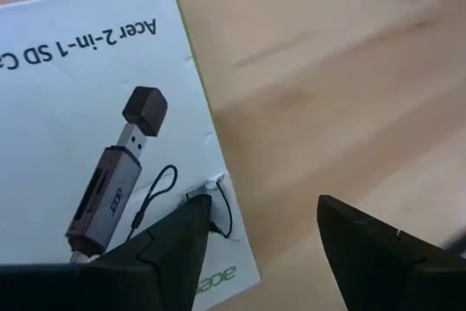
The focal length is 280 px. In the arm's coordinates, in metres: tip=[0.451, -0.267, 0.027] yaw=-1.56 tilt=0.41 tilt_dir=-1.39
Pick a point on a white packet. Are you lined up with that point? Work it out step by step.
White packet: pixel (72, 130)
Spot straight below the gripper: (263, 206)
Offset right in the image: about -0.060 m
Offset up in the image: about 0.037 m
Image right, in the arm's axes = (cos(yaw), sin(yaw)) = (cos(-1.56), sin(-1.56)) = (0.011, -1.000)
Image up, in the arm's axes = (-sin(yaw), cos(yaw)) = (1.000, 0.011)
Move = offset right * image right + offset up * image up = -0.060 * (0.011, -1.000) + 0.037 * (1.000, 0.011) = (0.036, 0.060) m
New position = tip + move = (0.451, -0.267) + (0.036, 0.060) = (0.487, -0.207) m
Distance to move = sqrt(0.036^2 + 0.060^2) = 0.070 m
Lined up (within 0.02 m)? 0.070 >= 0.02, so no
